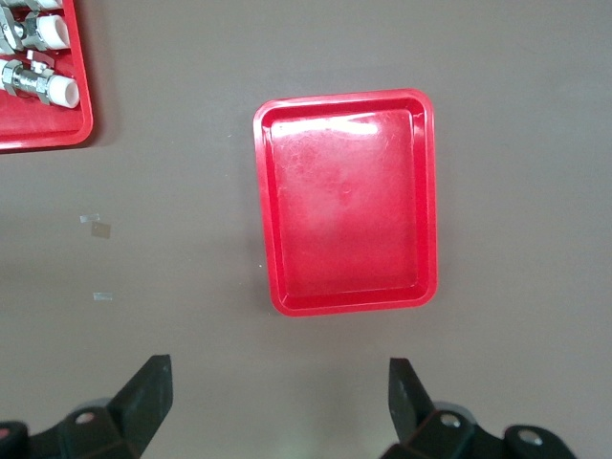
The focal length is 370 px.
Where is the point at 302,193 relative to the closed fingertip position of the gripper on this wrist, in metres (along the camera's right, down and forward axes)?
(0.002, -0.119, 0.420)

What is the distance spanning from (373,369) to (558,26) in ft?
2.002

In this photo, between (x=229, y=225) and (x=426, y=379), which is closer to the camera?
(x=229, y=225)

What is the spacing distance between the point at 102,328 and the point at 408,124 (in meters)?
0.602

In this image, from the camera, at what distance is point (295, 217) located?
23.22 inches

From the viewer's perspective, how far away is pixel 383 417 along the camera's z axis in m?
0.655

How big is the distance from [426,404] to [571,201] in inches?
24.48

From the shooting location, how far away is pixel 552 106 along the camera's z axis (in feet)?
1.853

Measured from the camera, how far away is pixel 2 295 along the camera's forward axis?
60.9 centimetres

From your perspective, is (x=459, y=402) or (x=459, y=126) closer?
(x=459, y=126)

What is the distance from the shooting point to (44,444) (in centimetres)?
10.2

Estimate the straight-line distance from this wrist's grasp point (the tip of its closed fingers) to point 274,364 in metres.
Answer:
0.504

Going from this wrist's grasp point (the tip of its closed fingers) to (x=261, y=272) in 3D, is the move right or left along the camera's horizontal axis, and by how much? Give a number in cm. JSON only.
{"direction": "left", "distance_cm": 6.6}

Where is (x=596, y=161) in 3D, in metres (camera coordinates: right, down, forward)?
(0.456, -0.111, 0.580)

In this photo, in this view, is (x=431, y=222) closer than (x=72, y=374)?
Yes

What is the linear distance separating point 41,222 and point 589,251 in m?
0.895

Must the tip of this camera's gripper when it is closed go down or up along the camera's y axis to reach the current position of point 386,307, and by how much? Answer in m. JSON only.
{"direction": "down", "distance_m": 0.062}

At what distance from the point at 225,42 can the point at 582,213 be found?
624 mm

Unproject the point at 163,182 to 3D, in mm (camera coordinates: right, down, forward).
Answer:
(-227, -77, 580)

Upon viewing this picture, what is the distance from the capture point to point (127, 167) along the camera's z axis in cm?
57.5

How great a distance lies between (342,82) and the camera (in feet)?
1.824

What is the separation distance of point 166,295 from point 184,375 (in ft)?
0.478

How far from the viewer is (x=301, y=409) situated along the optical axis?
0.651 metres

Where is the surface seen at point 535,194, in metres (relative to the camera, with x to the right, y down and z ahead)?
(0.363, -0.058, 0.589)

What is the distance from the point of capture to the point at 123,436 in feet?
0.368
